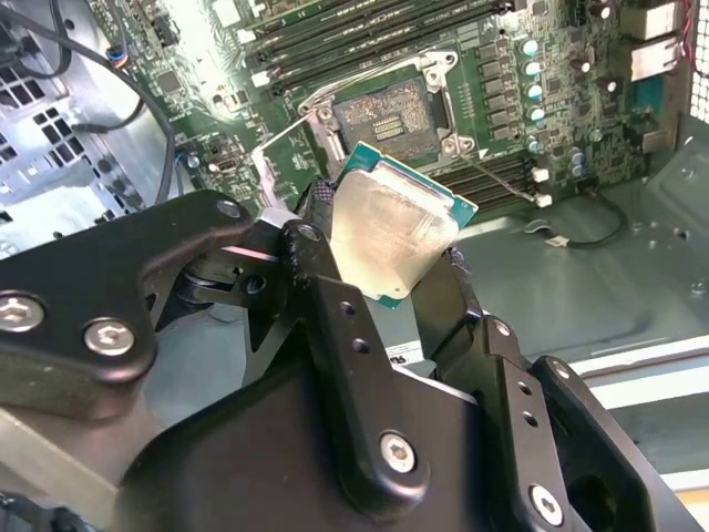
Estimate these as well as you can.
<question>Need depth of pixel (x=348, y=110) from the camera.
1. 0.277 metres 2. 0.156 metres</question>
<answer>1. 0.277 metres</answer>
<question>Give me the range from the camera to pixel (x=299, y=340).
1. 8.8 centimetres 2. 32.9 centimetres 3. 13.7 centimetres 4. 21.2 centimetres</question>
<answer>1. 8.8 centimetres</answer>
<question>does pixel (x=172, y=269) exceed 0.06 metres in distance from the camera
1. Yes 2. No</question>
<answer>1. Yes</answer>
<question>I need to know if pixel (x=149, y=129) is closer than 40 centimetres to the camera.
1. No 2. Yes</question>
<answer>2. Yes</answer>
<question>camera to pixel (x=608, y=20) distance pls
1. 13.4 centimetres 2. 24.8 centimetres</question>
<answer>2. 24.8 centimetres</answer>
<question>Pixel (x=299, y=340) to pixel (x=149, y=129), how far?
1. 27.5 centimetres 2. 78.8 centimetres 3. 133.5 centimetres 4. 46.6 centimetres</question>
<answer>1. 27.5 centimetres</answer>
